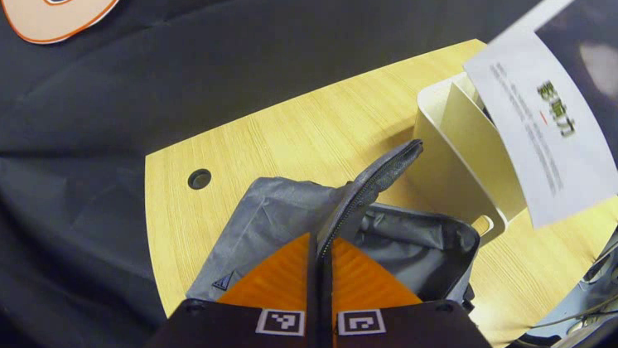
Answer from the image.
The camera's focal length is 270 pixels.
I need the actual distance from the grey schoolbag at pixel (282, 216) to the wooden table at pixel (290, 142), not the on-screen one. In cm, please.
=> 21.1 cm
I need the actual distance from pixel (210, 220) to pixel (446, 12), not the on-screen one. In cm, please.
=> 87.9 cm
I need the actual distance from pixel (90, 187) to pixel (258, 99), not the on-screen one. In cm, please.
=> 58.4 cm
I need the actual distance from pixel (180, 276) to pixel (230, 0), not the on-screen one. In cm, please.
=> 57.5 cm
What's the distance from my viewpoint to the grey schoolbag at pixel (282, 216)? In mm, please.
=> 442 mm
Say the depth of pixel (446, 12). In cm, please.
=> 56.1 cm
